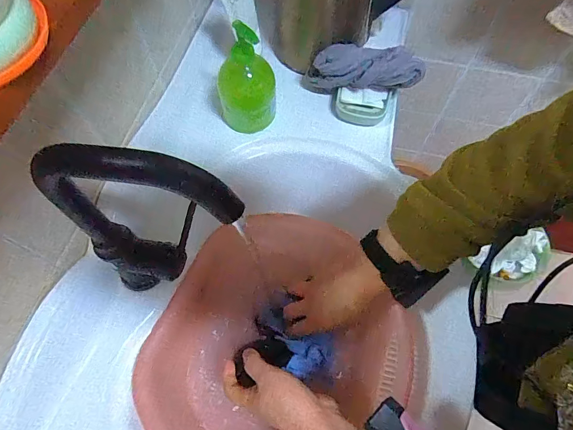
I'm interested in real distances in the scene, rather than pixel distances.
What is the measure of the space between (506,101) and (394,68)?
1.336 feet

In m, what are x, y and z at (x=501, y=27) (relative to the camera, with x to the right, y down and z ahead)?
(0.402, -0.351, 0.669)

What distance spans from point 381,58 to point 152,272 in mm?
432

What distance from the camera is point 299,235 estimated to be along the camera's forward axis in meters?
0.534

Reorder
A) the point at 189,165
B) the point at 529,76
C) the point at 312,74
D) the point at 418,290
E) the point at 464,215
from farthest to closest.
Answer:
the point at 529,76
the point at 312,74
the point at 418,290
the point at 464,215
the point at 189,165

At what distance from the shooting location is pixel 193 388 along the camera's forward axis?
489 millimetres

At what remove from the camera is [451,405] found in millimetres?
409

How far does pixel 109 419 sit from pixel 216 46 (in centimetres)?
56.7

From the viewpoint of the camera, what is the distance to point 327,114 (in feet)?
1.892

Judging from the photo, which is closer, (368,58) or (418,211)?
(418,211)

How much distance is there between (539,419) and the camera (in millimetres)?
380

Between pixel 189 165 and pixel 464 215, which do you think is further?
pixel 464 215

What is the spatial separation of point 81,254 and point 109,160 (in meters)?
0.258

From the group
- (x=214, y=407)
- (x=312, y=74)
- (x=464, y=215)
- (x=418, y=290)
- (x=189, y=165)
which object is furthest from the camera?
(x=312, y=74)

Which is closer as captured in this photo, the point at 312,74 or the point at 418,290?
the point at 418,290

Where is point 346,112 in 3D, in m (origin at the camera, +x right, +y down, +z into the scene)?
(0.095, -0.162, 0.566)

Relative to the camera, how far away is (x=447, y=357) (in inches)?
17.49

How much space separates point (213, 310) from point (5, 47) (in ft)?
1.343

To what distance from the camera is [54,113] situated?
358 millimetres

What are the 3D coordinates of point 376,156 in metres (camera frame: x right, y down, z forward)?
(0.139, -0.089, 0.550)

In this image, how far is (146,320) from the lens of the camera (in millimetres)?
449

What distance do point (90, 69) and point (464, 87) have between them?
71.0cm

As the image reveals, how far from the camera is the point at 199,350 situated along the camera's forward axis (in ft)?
1.676
